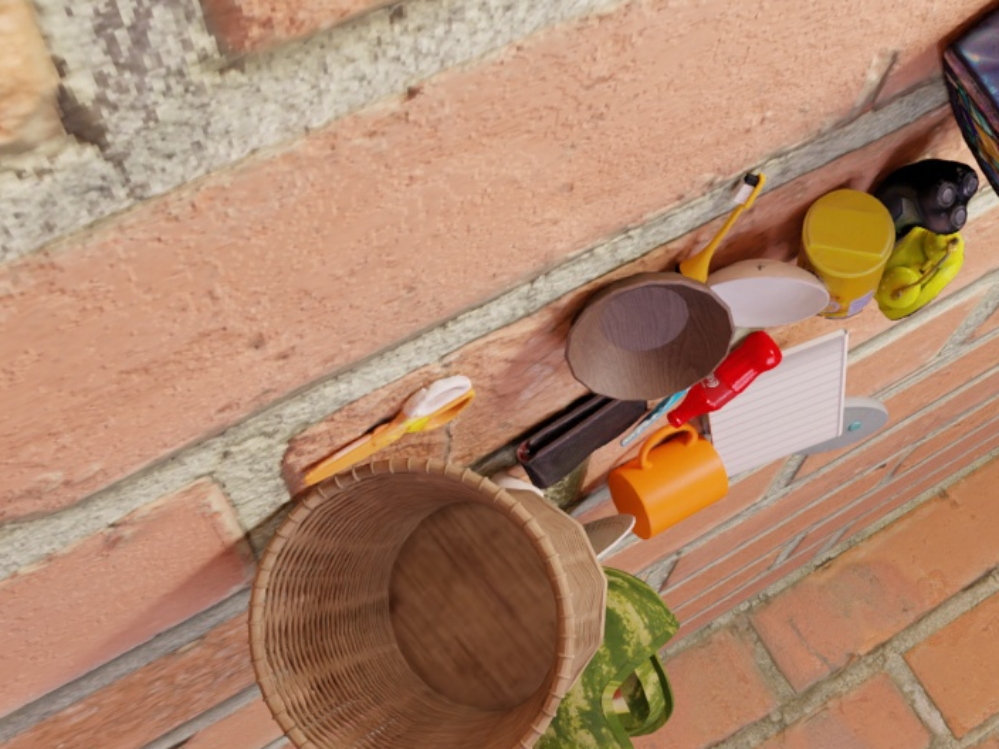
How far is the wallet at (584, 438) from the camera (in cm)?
107.2
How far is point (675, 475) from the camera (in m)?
1.260
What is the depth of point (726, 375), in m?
1.154
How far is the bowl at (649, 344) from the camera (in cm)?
88.7
